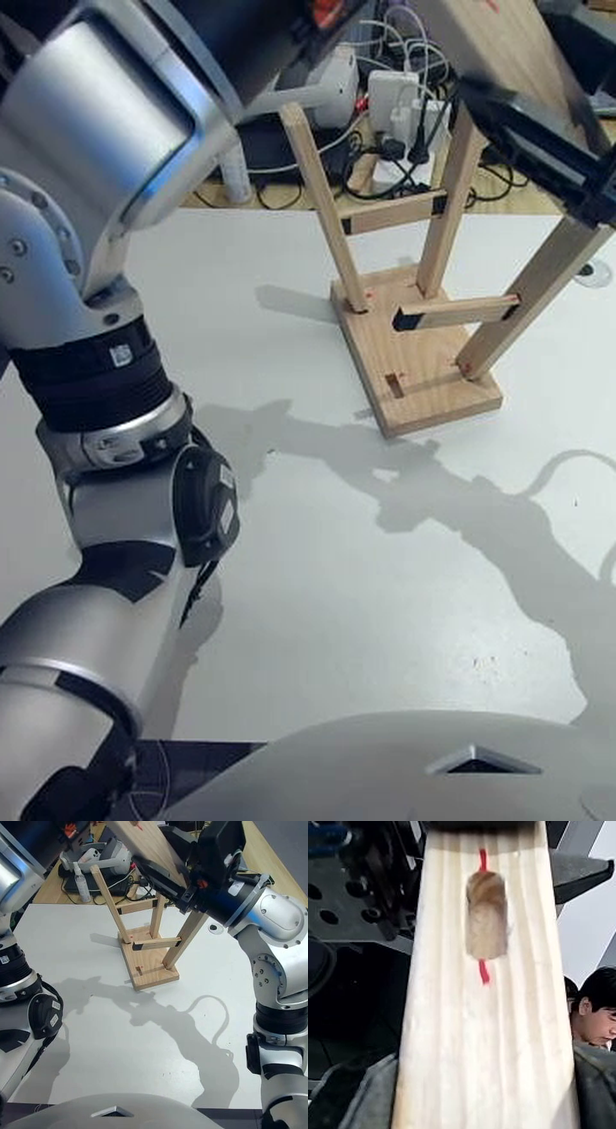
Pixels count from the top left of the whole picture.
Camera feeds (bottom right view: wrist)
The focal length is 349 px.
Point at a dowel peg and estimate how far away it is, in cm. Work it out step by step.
Pixel: (485, 916)
Edge pixels: (467, 915), (506, 915)
Span in the image = 506 - 467 = 39 px
True span ≈ 1.1 cm
Distance from the camera = focal length × true span / span in the image = 349 × 1.1 / 39 = 9.8 cm
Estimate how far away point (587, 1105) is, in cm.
7.4
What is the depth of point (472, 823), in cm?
9.8
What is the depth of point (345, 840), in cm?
9.6
